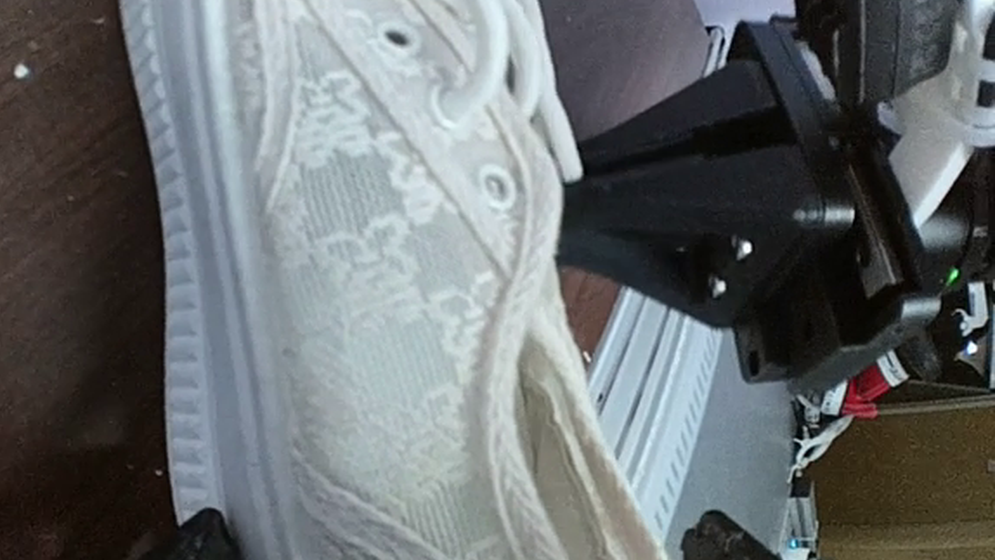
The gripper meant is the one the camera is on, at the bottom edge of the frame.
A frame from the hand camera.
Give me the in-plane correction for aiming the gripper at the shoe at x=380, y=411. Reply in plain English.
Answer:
In its own frame, the gripper should go toward the shoe by 1.2cm to the left and 3.2cm up.
